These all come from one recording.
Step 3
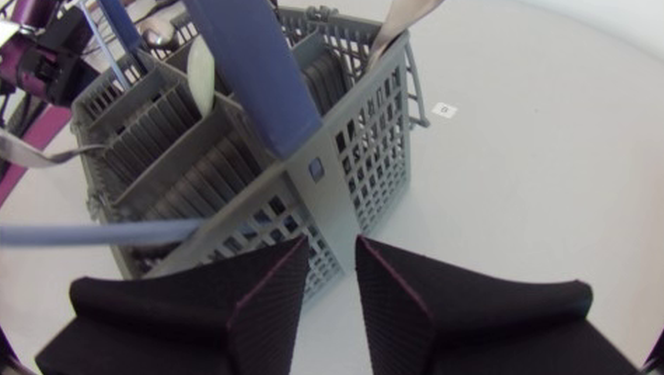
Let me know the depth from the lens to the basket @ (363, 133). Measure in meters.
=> About 0.125 m.
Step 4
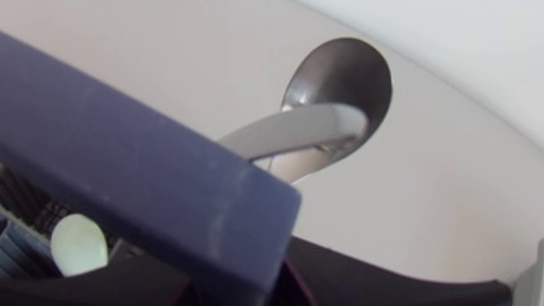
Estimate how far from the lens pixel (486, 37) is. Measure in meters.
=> About 0.421 m.
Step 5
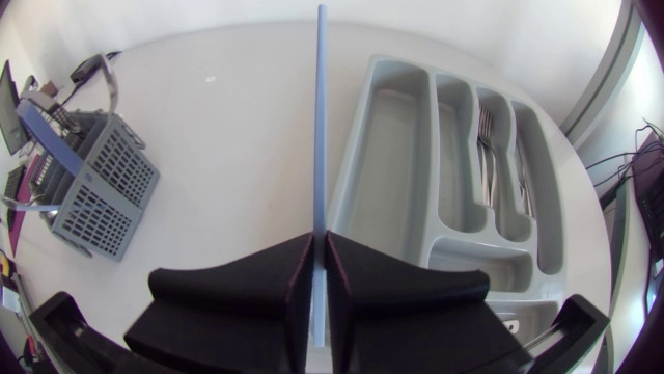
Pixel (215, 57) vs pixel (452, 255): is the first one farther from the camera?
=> Yes.
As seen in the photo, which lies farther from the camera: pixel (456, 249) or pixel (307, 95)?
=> Pixel (307, 95).
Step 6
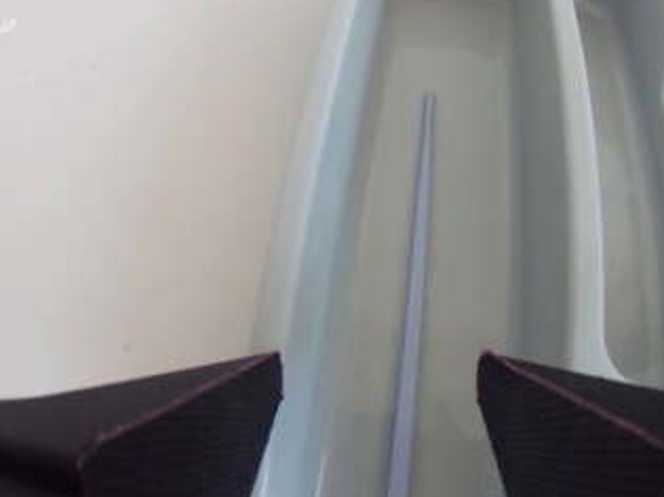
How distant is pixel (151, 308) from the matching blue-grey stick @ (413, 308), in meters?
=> About 0.102 m.
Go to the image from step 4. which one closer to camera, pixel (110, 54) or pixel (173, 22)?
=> Pixel (110, 54).
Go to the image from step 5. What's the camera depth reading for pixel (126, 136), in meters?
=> About 0.198 m.
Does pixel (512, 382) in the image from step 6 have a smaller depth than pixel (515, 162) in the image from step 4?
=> Yes.
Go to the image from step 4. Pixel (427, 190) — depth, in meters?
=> About 0.338 m.
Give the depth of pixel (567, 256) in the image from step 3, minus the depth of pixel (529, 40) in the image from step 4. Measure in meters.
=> -0.225 m.
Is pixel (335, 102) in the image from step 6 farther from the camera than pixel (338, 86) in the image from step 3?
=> No.
